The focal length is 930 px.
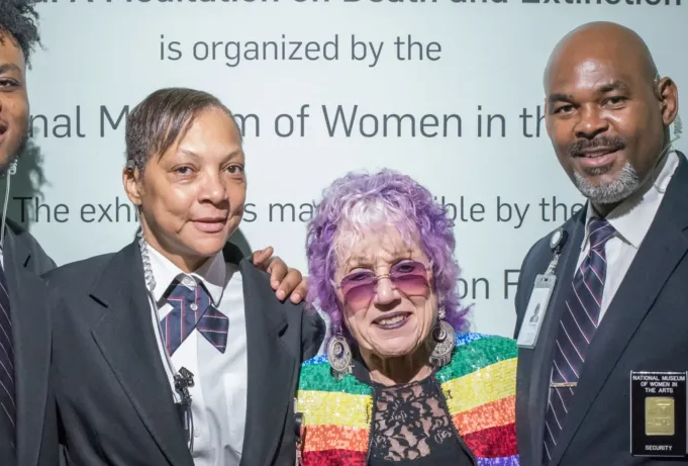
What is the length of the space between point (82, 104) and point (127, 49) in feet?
0.80

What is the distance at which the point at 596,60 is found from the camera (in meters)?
2.48

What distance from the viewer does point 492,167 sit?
327cm

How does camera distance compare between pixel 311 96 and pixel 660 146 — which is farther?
pixel 311 96

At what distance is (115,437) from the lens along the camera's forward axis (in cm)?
235

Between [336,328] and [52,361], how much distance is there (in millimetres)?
778

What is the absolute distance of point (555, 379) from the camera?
2.38 m

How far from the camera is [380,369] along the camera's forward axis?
8.25 feet

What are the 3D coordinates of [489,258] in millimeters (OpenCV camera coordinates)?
(504, 89, 3258)

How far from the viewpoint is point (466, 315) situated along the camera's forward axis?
2.71 m

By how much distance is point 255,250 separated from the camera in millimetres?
3220

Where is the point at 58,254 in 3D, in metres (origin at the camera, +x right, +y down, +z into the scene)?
(-0.98, 0.07, 3.17)

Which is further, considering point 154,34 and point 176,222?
point 154,34

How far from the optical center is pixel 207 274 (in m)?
2.63

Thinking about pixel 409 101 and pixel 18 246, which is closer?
pixel 18 246

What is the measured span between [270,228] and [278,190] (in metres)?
0.13

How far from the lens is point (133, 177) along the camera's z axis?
8.53ft

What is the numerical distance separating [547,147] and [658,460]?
137 cm

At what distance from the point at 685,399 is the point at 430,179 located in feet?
4.22

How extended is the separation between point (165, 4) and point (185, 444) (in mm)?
1589

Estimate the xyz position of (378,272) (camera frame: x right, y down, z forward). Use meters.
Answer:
(0.09, 0.10, 2.45)
